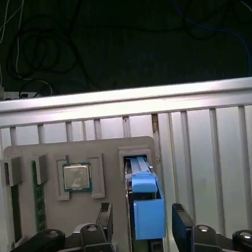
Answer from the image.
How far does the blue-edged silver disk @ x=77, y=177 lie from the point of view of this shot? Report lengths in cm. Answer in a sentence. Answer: As far as I can tell, the blue-edged silver disk @ x=77, y=177 is 29.2 cm from the camera.
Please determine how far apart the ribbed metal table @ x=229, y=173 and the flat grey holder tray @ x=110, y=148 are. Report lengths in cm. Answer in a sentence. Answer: From the ribbed metal table @ x=229, y=173 to the flat grey holder tray @ x=110, y=148 it is 16.8 cm.
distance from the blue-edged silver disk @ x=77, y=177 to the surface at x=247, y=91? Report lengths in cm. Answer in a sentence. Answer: Taking depth into account, the blue-edged silver disk @ x=77, y=177 and the surface at x=247, y=91 are 25.7 cm apart.
